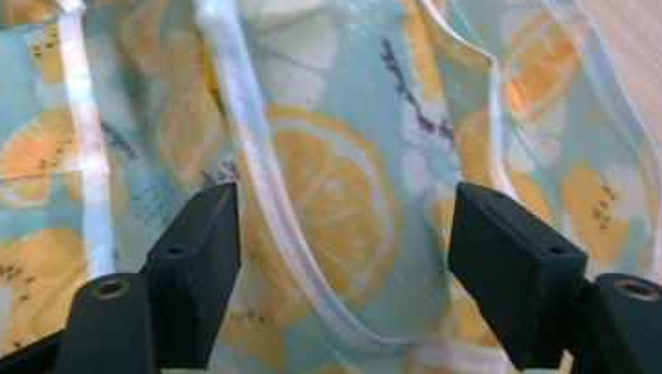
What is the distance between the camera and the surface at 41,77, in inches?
Somewhere near 5.8 inches.
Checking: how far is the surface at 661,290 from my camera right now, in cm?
Its depth is about 6.7 centimetres.
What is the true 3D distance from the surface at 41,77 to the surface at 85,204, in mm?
58 millimetres or so.
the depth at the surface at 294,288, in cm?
Maybe 12.1 centimetres.
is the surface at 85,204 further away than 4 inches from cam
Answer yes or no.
yes
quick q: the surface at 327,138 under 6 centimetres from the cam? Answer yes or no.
no
